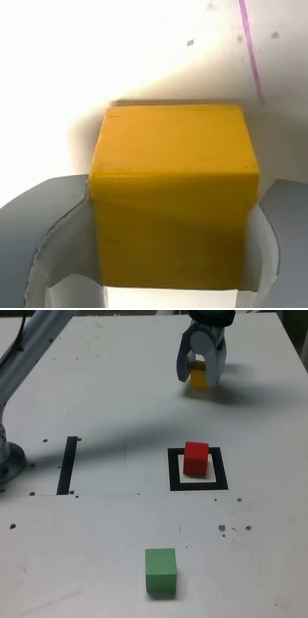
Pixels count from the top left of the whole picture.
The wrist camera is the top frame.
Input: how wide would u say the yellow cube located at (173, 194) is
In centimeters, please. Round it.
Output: Somewhere near 4 cm.
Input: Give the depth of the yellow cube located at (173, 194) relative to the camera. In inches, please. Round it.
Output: It's 4 in away.
